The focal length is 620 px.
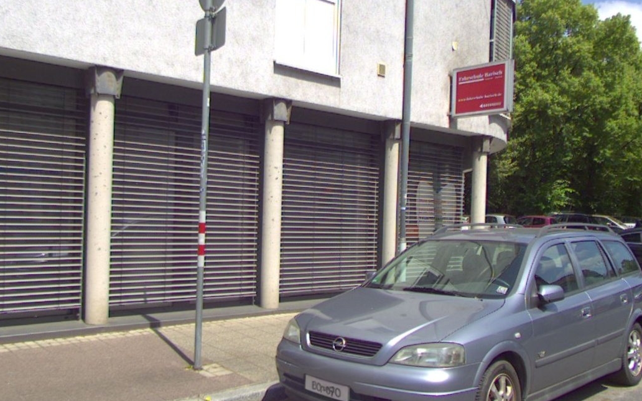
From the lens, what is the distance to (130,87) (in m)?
6.96

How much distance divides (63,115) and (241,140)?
2327mm

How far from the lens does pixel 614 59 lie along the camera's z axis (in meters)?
42.5

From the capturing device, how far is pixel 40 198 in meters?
6.41

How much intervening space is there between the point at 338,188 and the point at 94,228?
4064 mm

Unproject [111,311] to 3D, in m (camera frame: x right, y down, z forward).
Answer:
(-2.42, 1.23, 6.91)

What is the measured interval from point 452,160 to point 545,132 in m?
31.8

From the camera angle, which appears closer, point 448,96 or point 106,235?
point 106,235

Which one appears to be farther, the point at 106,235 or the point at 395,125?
the point at 395,125

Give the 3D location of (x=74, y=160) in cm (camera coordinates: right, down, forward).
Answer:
(-278, -44, 672)

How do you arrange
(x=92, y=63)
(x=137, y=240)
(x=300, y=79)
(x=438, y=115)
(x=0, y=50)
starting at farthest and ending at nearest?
(x=438, y=115) > (x=300, y=79) > (x=137, y=240) > (x=92, y=63) > (x=0, y=50)

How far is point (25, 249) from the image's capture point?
20.3 ft

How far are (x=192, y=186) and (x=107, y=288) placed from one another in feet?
5.33

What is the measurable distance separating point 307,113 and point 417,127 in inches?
99.4

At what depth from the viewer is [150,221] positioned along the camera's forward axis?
24.1 feet

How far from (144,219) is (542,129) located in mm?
37604

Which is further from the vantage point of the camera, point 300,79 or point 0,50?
point 300,79

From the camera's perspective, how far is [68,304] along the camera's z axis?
6444 millimetres

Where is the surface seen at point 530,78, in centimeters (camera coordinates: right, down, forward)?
(1327, -753, 4129)

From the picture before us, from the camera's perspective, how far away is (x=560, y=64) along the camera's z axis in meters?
44.4

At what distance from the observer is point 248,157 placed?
8.49m

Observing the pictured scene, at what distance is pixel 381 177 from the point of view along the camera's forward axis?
33.5ft

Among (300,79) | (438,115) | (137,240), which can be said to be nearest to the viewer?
(137,240)
